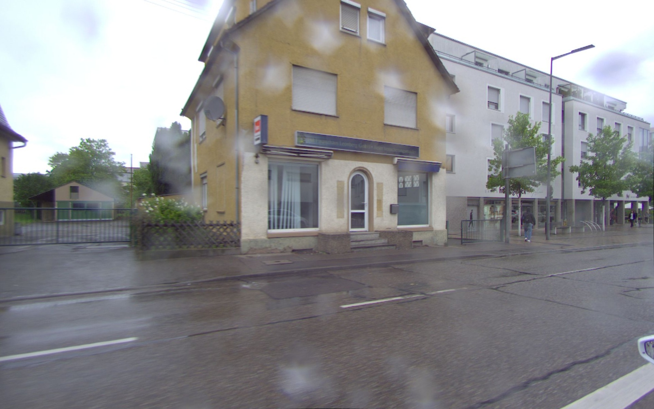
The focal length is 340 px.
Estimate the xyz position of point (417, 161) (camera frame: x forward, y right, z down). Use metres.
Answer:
(13.73, 3.60, -1.81)

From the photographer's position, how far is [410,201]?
53.4 ft

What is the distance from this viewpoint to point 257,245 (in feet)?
34.4

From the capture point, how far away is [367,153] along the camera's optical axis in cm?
1263

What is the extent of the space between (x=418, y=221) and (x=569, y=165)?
2530 cm

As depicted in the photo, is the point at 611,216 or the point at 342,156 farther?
the point at 611,216

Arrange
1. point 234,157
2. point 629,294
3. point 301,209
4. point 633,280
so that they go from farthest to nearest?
1. point 301,209
2. point 234,157
3. point 633,280
4. point 629,294

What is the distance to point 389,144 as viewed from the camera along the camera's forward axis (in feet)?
42.9

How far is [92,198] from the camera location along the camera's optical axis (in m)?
46.7

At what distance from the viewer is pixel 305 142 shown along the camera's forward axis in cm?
1128

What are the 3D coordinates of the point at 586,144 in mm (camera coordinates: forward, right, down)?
(30832, 23598, -5525)

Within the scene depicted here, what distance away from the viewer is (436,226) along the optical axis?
575 inches

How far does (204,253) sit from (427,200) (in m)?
9.32

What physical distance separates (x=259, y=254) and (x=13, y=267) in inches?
223

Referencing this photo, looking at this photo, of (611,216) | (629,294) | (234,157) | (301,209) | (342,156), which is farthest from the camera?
(611,216)

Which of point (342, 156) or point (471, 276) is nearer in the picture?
point (471, 276)

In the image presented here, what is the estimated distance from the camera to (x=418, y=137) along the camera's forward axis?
14.0 meters

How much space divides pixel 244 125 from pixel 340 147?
3424 millimetres

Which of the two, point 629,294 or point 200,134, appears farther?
point 200,134

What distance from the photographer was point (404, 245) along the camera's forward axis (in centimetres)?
1256

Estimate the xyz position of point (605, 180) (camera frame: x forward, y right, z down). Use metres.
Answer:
(28.49, 23.40, -2.15)

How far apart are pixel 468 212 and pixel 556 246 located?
13425 mm

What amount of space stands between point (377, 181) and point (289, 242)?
427 cm
